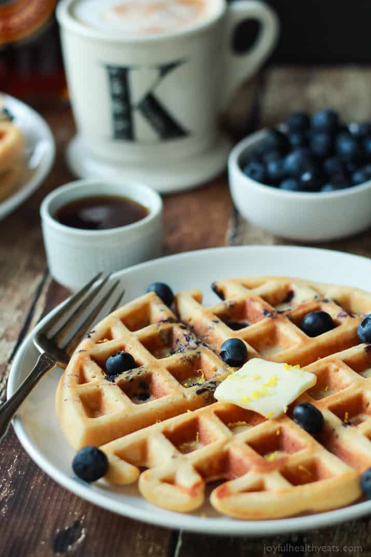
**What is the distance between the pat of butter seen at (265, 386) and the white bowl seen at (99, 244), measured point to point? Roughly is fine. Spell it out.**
six inches

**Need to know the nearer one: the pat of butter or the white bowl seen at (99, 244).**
the pat of butter

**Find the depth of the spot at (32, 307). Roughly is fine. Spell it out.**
twenty-four inches

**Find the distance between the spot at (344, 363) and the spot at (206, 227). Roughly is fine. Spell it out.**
eight inches

